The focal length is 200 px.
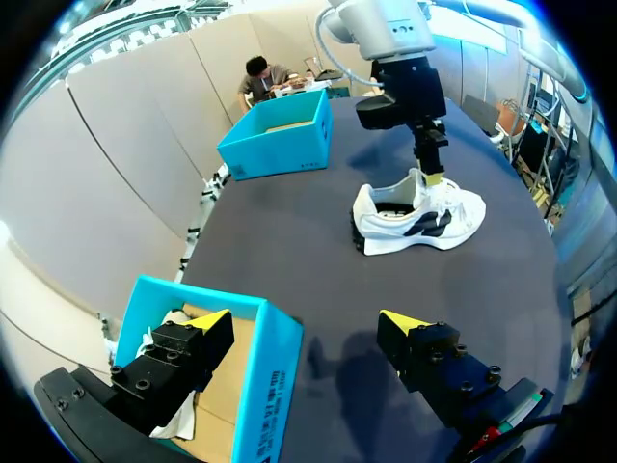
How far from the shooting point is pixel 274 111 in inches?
29.16

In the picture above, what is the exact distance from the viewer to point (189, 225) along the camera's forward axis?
1.623m

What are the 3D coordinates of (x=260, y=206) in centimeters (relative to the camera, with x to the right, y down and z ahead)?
(-11.9, -7.6, 51.6)

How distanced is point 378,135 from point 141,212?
1.481 metres

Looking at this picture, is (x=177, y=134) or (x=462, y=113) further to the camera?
(x=177, y=134)

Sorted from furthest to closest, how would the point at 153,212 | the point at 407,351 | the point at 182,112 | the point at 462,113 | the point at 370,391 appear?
1. the point at 182,112
2. the point at 153,212
3. the point at 462,113
4. the point at 370,391
5. the point at 407,351

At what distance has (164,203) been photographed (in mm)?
1322

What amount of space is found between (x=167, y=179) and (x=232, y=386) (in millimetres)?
1689

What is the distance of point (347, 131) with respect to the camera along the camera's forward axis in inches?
25.43

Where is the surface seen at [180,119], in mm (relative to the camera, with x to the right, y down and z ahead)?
(-1241, -1152, 1481)

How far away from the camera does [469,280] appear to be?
0.900 ft

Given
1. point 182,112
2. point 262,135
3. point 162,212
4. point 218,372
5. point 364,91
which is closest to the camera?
point 218,372

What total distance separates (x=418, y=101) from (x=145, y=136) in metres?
1.804

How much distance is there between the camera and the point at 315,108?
0.713 m

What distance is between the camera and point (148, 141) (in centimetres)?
114.0

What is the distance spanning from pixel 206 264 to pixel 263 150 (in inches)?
13.06

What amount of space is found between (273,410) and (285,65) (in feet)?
9.145

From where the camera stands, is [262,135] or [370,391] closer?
[370,391]

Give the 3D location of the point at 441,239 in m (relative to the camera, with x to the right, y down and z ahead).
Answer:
(0.246, 0.006, 0.316)

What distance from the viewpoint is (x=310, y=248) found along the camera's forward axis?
1.321 ft

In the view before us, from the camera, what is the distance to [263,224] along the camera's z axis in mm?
475

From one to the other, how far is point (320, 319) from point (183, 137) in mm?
2083
